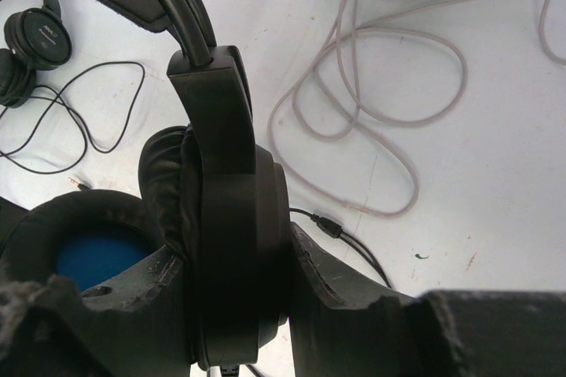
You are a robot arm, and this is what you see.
(1) From the camera's perspective, does the ear cup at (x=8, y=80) sit right or left of the hand?
Solution: Left
(2) In this image, should the gripper shift left or right to widen the gap between itself and the bulky black headphones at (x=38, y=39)?
Solution: Right
(3) Determine whether a 53 cm forward translation of the gripper moves the fingertips beyond the point level with the ear cup.
Solution: Yes
